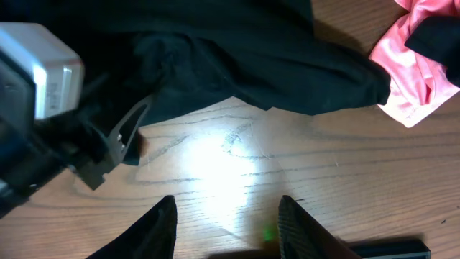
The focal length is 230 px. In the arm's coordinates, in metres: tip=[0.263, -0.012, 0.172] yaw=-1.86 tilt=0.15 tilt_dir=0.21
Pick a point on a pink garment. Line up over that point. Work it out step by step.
Pink garment: pixel (420, 86)
Where the gripper would land: (240, 111)
Gap right in the image ≈ 0.176 m
Gap up in the image ≈ 0.035 m
Image right, in the arm's axes = (cos(yaw), sin(yaw)) = (cos(-1.86), sin(-1.86)) = (-0.285, -0.958)
Image up, in the arm's axes = (-sin(yaw), cos(yaw)) = (0.958, -0.285)
Move = gap right × image right + gap up × image up = 0.176 × (-0.285, -0.958) + 0.035 × (0.958, -0.285) = (-0.017, -0.179) m
Target = tip + move = (0.263, -0.012) + (-0.017, -0.179) = (0.246, -0.191) m
Distance to move = √((-0.017)² + (-0.179)²) = 0.180 m
Lined up before moving (within 0.02 m)? 0.180 ≥ 0.02, so no
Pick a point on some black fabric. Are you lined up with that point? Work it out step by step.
Black fabric: pixel (210, 50)
Where the gripper would land: (240, 111)
Gap right in the image ≈ -0.028 m
Gap up in the image ≈ 0.067 m
Image right, in the arm's axes = (cos(yaw), sin(yaw)) = (cos(-1.86), sin(-1.86)) = (-0.285, -0.958)
Image up, in the arm's axes = (-sin(yaw), cos(yaw)) = (0.958, -0.285)
Move = gap right × image right + gap up × image up = -0.028 × (-0.285, -0.958) + 0.067 × (0.958, -0.285) = (0.072, 0.008) m
Target = tip + move = (0.263, -0.012) + (0.072, 0.008) = (0.335, -0.004) m
Distance to move = √(0.072² + 0.008²) = 0.072 m
Lined up (within 0.02 m)? 0.072 ≥ 0.02, so no
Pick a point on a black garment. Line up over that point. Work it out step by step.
Black garment: pixel (433, 40)
Where the gripper would land: (240, 111)
Gap right in the image ≈ 0.170 m
Gap up in the image ≈ 0.075 m
Image right, in the arm's axes = (cos(yaw), sin(yaw)) = (cos(-1.86), sin(-1.86)) = (-0.285, -0.958)
Image up, in the arm's axes = (-sin(yaw), cos(yaw)) = (0.958, -0.285)
Move = gap right × image right + gap up × image up = 0.170 × (-0.285, -0.958) + 0.075 × (0.958, -0.285) = (0.023, -0.184) m
Target = tip + move = (0.263, -0.012) + (0.023, -0.184) = (0.286, -0.196) m
Distance to move = √(0.023² + (-0.184)²) = 0.185 m
Lined up before moving (within 0.02 m)? 0.185 ≥ 0.02, so no
